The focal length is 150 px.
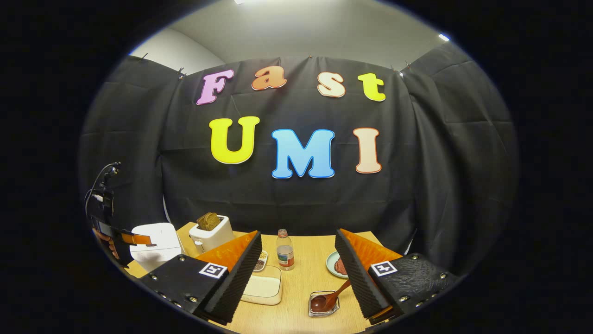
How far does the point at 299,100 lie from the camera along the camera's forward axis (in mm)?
817

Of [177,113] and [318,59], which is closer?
[177,113]

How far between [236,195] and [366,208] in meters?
0.777

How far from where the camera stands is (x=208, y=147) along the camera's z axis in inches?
30.89

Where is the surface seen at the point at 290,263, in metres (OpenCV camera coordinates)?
(-0.029, 0.398, 0.457)

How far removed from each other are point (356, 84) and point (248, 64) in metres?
0.804

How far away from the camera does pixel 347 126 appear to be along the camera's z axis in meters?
0.815

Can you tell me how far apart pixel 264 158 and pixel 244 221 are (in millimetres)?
446

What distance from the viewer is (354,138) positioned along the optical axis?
0.812 meters

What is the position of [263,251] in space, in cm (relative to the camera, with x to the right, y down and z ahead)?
(-15.8, 42.0, 57.6)

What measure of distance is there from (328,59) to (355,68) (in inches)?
8.76

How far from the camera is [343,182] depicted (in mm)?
810

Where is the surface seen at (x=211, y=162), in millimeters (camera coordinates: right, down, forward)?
(-519, -53, 794)

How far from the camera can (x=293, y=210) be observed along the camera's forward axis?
32.23 inches

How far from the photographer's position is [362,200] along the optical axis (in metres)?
0.801

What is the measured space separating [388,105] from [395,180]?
1.882ft

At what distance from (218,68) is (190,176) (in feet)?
2.964

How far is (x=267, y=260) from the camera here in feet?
1.701

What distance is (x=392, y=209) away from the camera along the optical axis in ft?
2.534

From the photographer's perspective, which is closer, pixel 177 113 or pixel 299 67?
pixel 177 113
